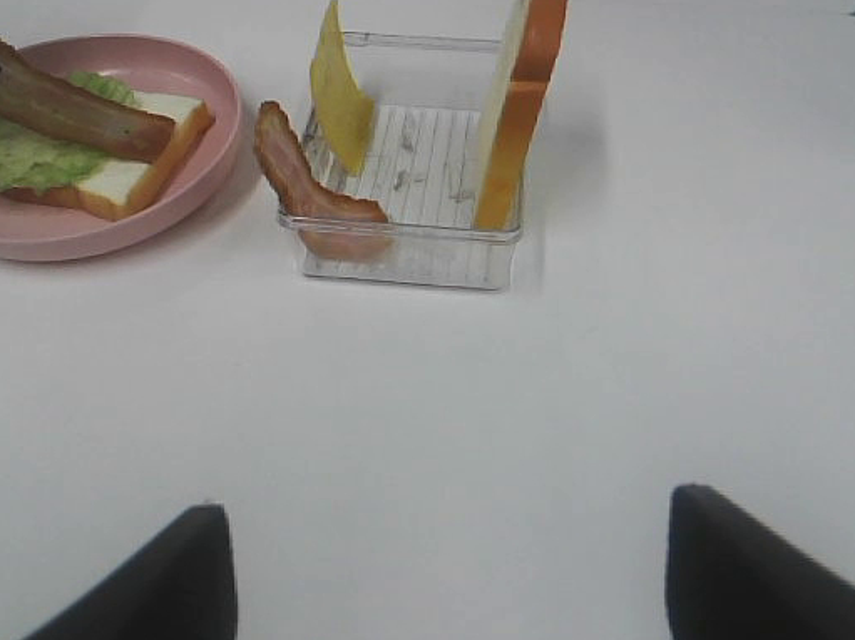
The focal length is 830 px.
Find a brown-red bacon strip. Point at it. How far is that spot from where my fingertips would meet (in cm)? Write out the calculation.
Where the fingertips would meet: pixel (440, 552), depth ≈ 12.0 cm
Brown-red bacon strip: pixel (30, 97), depth ≈ 49.3 cm
Ahead = object depth − fingertip depth = 49.3 − 12.0 = 37.3 cm
Right of the fingertips ≈ -23.8 cm
Down from the fingertips ≈ -17.0 cm
Total distance = √(ahead² + right² + down²) = √(37.3² + (-23.8)² + (-17.0)²) = 47.4 cm
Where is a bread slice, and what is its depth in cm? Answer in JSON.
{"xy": [532, 27], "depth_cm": 41.1}
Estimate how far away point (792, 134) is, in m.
0.561
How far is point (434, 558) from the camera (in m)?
0.368
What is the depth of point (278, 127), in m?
0.439
